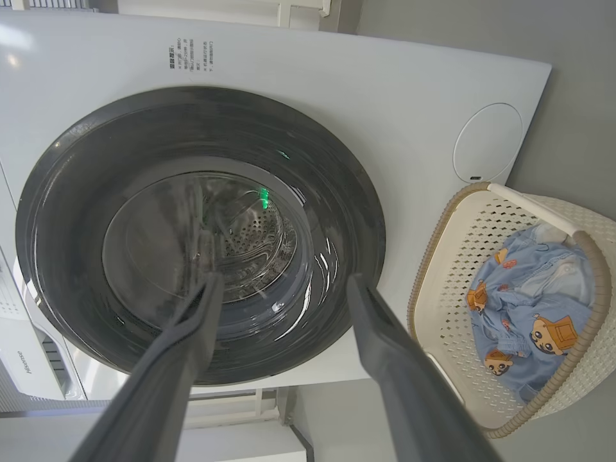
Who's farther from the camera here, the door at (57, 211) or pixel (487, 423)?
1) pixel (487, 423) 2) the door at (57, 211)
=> 1)
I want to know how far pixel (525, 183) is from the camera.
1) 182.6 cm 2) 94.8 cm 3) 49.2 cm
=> 3)
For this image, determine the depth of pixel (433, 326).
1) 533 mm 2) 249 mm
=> 1)
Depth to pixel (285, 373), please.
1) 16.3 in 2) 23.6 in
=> 2)
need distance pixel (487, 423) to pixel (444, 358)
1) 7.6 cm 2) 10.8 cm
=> 2)
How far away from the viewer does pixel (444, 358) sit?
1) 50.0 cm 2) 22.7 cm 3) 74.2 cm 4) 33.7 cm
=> 1)
